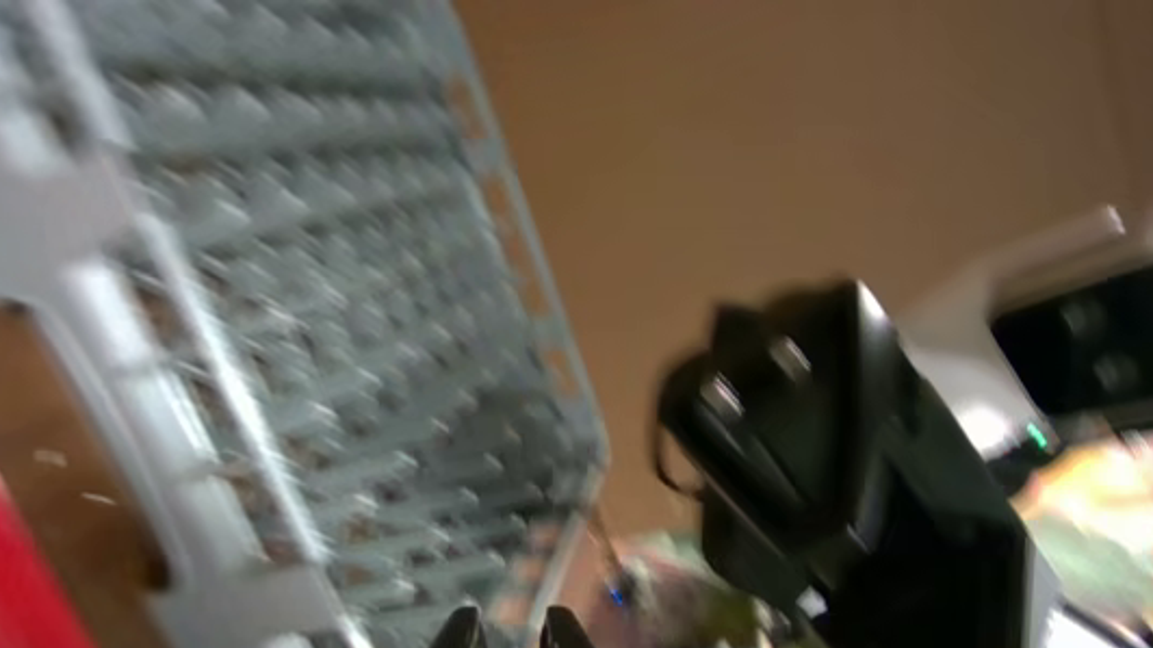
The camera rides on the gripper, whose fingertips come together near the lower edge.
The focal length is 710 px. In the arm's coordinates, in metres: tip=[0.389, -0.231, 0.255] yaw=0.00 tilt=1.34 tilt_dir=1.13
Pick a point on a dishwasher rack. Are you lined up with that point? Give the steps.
Dishwasher rack: pixel (211, 172)
Going straight down, the gripper lands: left of the picture
Offset right in the picture ≈ 0.061 m
Offset up in the picture ≈ 0.329 m
Picture right, in the arm's axes = (cos(yaw), sin(yaw)) = (cos(0.00), sin(0.00)) = (1.000, 0.000)
Picture up, in the arm's axes = (-sin(yaw), cos(yaw)) = (0.000, 1.000)
Move = offset right · picture right + offset up · picture up = 0.061 · (1.000, 0.000) + 0.329 · (0.000, 1.000) = (0.061, 0.329) m
Target = tip + move = (0.389, -0.231) + (0.061, 0.329) = (0.450, 0.098) m
Length of the move = √(0.061² + 0.329²) = 0.335 m
Lined up (within 0.02 m)? 0.335 ≥ 0.02, so no
